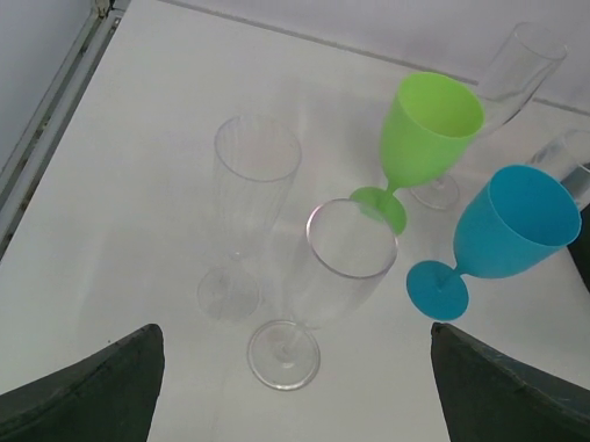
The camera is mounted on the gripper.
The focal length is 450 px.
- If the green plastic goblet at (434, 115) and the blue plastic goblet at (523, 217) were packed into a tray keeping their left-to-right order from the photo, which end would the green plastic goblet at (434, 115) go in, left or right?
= left
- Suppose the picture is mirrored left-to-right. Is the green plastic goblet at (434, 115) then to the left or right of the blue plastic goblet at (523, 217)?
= right
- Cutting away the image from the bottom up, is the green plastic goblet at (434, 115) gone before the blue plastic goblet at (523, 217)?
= no
